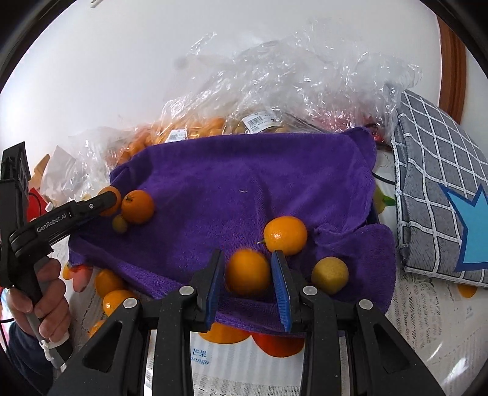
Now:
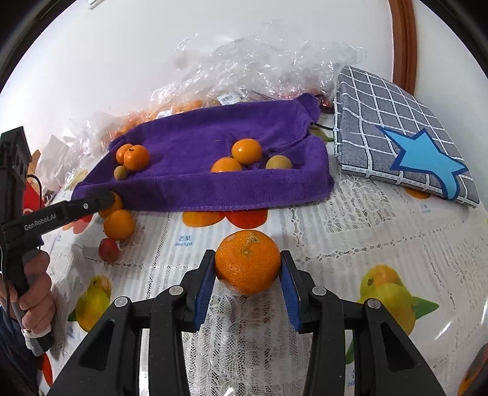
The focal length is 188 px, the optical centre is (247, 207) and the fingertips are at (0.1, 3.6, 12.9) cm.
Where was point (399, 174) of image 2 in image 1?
[460, 275]
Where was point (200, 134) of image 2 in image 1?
[220, 173]
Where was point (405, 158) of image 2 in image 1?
[468, 246]
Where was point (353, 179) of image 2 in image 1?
[412, 280]
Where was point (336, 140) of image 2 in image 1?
[400, 215]
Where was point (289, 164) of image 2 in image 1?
[345, 275]
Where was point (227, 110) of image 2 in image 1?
[257, 141]
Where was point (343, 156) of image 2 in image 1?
[410, 254]
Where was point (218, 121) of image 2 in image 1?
[244, 154]
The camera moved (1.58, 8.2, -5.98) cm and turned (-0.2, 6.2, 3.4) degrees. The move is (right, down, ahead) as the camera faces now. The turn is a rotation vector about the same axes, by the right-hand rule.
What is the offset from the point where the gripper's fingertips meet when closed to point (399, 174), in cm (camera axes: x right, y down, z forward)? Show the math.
In image 1: (460, 275)
Lens distortion: too large to triangulate
Depth by eye ≈ 14.7 cm
Right of the camera ≈ 16.0 cm
Down from the camera ≈ -3.5 cm
From the fingertips = (right, down, depth) - fingertips = (16.0, -3.5, 14.7) - (0.1, 3.6, 12.9) = (15.9, -7.1, 1.8) cm
Between the fingers? no
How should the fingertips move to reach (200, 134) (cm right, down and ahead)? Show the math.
In image 1: (220, 173)
Lens distortion: too large to triangulate
Depth by eye ≈ 29.3 cm
Right of the camera ≈ -7.8 cm
Down from the camera ≈ -12.2 cm
From the fingertips = (right, down, depth) - fingertips = (-7.8, -12.2, 29.3) - (0.1, 3.6, 12.9) = (-7.9, -15.8, 16.4) cm
Between the fingers? no
